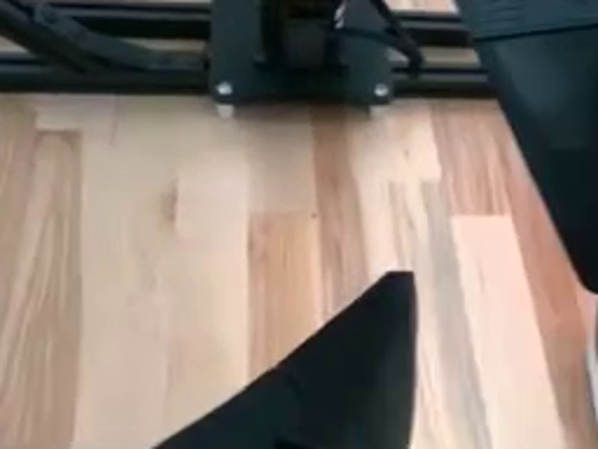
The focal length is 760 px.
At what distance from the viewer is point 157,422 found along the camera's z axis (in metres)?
0.425

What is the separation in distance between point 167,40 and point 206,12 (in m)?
0.035

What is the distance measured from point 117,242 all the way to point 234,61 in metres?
0.146

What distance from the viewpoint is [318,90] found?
0.530 m

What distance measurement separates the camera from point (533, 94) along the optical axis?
0.095 meters

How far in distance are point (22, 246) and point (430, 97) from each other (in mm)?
290

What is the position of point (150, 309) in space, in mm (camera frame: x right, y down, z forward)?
(-81, 48, 460)

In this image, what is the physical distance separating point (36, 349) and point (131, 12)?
247 mm

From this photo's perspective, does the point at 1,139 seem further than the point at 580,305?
Yes

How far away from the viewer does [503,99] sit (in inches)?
3.81

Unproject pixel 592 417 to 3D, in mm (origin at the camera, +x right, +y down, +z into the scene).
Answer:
(172, 114, 430)

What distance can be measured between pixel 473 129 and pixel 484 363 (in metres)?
0.183

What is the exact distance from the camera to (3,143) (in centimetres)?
52.0

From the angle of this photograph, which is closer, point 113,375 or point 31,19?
point 113,375

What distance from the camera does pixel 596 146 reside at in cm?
9.3

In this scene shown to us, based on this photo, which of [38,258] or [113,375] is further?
[38,258]

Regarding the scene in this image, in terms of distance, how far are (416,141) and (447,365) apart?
170 millimetres

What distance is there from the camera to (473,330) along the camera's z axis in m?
0.458

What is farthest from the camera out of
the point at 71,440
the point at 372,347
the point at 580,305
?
the point at 580,305

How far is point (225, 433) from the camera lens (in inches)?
2.55

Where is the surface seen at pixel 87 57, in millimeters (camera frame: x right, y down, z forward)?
(-133, -109, 517)

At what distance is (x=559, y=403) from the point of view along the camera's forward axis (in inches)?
17.12

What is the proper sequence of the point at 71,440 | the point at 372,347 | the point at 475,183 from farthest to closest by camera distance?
the point at 475,183 → the point at 71,440 → the point at 372,347
